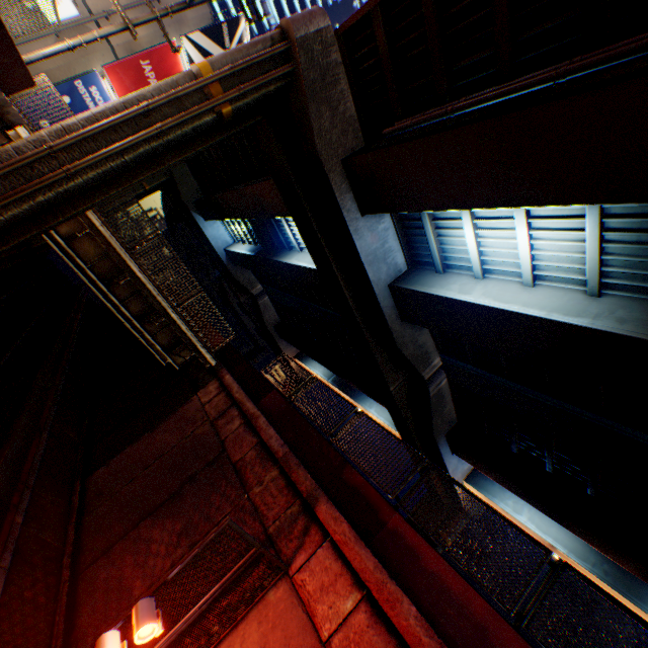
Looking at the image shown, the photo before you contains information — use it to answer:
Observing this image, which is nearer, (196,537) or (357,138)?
(196,537)

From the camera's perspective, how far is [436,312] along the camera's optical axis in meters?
13.0

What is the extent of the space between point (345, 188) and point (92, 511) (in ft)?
44.8

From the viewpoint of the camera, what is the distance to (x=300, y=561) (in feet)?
20.8

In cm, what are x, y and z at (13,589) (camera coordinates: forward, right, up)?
(709, -679, -582)

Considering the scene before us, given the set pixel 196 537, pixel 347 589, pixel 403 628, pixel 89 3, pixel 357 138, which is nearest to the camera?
pixel 403 628

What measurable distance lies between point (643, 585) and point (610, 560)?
4.39ft

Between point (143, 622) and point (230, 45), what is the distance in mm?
27024

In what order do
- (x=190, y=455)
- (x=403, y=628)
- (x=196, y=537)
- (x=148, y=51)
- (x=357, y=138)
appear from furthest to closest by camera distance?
(x=148, y=51)
(x=357, y=138)
(x=190, y=455)
(x=196, y=537)
(x=403, y=628)

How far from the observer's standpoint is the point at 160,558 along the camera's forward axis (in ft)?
25.5

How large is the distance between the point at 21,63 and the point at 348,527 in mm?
12051

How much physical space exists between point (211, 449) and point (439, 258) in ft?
35.6

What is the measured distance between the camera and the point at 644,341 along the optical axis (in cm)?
752

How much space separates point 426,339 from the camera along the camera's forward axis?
16734 millimetres

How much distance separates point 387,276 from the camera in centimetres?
1421

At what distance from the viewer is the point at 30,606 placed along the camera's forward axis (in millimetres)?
7152

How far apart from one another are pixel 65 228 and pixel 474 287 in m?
15.0

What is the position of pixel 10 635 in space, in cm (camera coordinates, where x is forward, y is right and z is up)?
(644, -623, -619)

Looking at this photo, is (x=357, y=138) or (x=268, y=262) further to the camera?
(x=268, y=262)

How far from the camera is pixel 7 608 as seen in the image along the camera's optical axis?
673 centimetres

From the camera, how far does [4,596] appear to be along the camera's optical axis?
6836 mm

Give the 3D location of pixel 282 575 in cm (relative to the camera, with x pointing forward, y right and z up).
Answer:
(631, -80, -490)

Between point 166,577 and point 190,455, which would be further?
point 190,455
